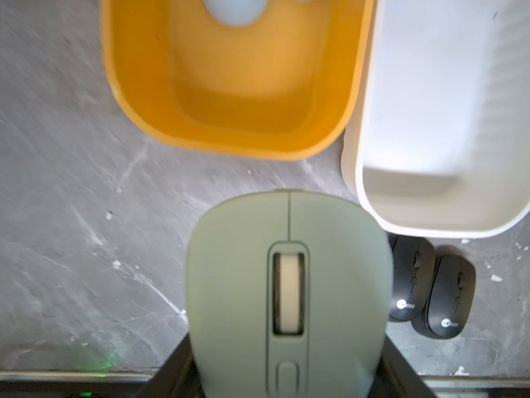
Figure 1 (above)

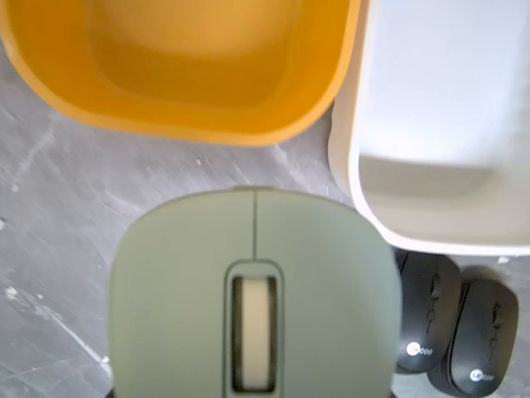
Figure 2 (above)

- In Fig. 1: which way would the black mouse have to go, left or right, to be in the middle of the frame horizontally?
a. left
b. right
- a
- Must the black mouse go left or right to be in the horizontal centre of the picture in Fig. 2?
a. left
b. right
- a
